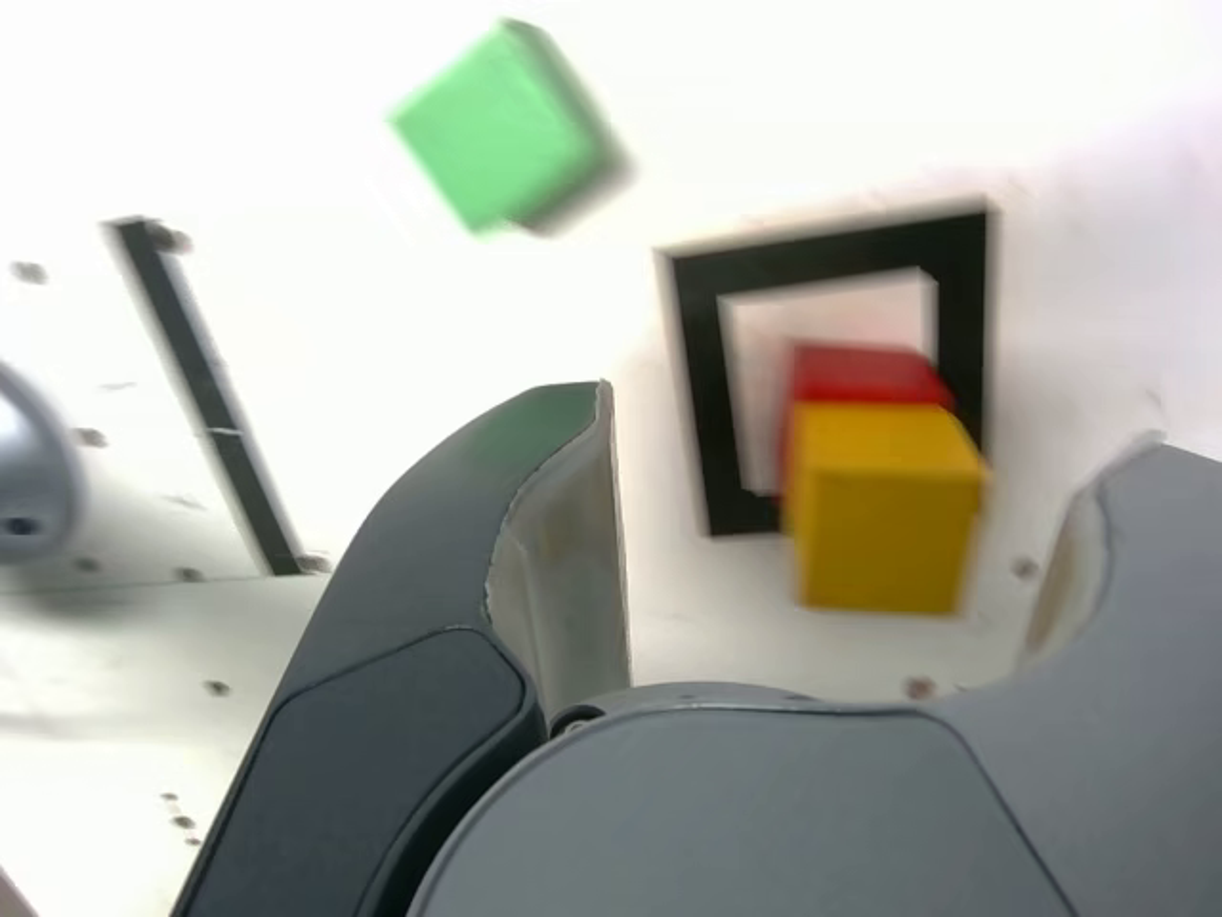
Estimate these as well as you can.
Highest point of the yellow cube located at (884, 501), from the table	0.075 m
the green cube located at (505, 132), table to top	0.041 m
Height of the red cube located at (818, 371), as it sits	0.034 m
